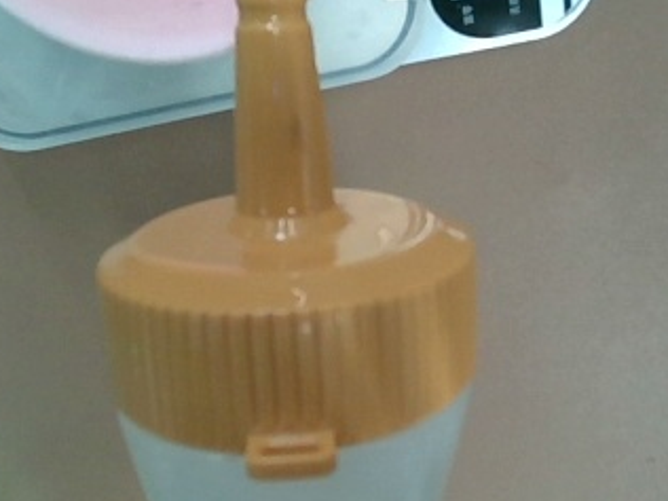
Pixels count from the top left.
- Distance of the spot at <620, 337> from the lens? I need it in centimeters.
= 34.7
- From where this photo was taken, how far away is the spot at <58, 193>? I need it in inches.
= 12.2
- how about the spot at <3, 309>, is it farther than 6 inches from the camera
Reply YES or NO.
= YES
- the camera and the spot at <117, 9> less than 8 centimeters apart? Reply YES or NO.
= NO
